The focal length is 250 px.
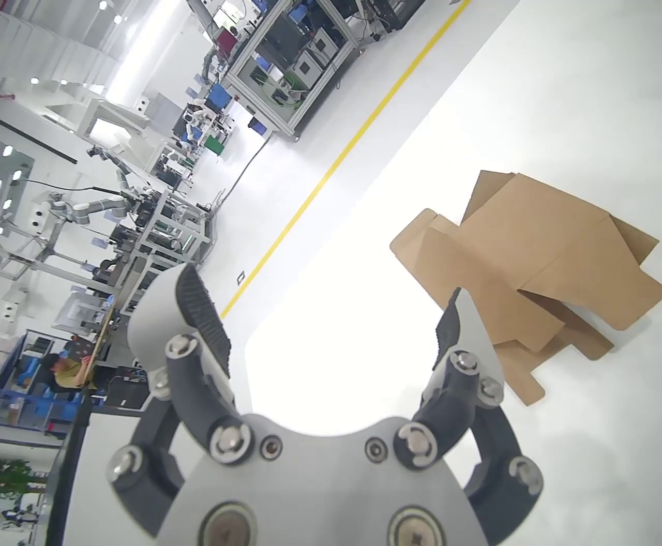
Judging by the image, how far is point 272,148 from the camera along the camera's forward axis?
328.5cm

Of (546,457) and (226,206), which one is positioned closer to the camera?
(546,457)

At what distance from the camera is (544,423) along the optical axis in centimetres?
17.5

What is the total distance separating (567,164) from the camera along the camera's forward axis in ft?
0.78

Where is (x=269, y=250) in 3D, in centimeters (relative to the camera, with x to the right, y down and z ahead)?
(-47.0, -22.1, 216.9)

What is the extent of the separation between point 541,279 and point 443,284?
0.312ft

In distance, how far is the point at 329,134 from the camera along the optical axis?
2.23 meters

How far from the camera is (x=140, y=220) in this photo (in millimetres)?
3177

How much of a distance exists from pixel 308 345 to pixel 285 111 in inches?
113.89

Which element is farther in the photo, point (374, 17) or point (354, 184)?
point (374, 17)

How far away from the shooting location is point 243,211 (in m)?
3.09

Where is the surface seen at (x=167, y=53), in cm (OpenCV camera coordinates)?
(-355.4, -508.9, 522.9)

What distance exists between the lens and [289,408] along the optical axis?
1.178 ft

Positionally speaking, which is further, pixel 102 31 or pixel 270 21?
pixel 102 31

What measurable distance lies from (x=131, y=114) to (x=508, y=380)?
8.72m

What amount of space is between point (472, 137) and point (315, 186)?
1.78 meters

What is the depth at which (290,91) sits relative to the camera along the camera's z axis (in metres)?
2.54

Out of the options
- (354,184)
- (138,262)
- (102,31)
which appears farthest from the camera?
(102,31)

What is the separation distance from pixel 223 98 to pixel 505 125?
24.651 ft

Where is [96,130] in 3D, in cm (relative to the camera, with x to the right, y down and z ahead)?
(-584.8, -375.5, 592.3)

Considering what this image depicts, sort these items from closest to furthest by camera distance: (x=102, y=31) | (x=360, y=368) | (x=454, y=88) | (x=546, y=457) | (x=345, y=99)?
(x=546, y=457)
(x=360, y=368)
(x=454, y=88)
(x=345, y=99)
(x=102, y=31)

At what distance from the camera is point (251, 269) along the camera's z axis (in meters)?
2.28

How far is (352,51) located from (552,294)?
11.601 ft
